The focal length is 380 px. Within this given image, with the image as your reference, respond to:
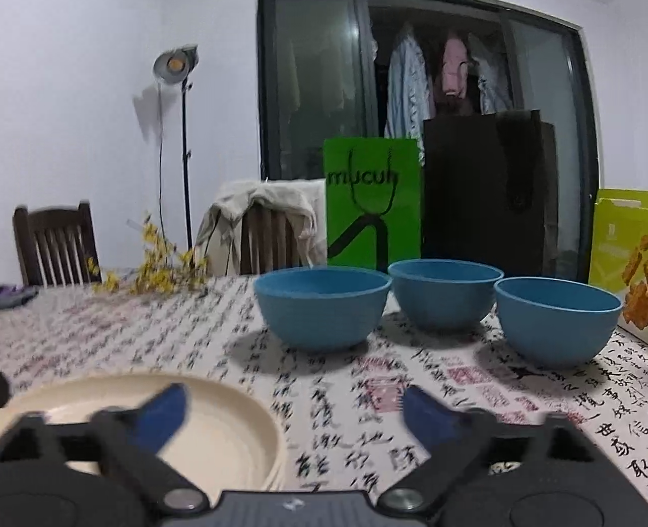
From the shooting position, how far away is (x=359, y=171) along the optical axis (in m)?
0.663

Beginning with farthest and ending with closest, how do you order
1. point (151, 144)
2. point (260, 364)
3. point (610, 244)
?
point (151, 144), point (610, 244), point (260, 364)

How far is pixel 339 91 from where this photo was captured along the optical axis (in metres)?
2.137

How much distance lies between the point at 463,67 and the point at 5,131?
113.32 inches

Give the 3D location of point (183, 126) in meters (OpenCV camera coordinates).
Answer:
(-0.730, -0.745, 1.810)

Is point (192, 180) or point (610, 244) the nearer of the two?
point (610, 244)

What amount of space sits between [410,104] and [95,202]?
2.209 meters

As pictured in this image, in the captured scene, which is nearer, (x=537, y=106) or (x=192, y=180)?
(x=192, y=180)

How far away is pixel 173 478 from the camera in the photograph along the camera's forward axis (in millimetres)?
55

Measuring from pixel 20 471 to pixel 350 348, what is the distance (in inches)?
14.72

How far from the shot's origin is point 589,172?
219.0 centimetres

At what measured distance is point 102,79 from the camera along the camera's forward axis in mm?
1310

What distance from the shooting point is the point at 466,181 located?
0.660 m

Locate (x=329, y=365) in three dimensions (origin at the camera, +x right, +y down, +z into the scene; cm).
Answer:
(0.6, 10.0, 36.0)

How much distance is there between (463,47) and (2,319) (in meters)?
3.179

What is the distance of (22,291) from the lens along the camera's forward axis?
0.669 meters

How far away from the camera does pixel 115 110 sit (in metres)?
1.467

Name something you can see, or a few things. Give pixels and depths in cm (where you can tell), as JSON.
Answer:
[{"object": "yellow-green box", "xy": [627, 239]}, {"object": "green bag", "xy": [373, 204], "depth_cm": 66.6}]
